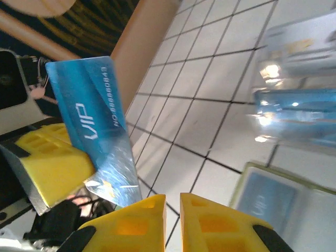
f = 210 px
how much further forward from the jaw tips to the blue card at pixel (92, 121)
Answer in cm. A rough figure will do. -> Roughly 3 centimetres ahead of the tips.
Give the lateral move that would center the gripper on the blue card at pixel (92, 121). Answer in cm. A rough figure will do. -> From here, 4 centimetres left.
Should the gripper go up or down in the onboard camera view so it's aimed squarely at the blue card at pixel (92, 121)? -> Up from the camera's view.
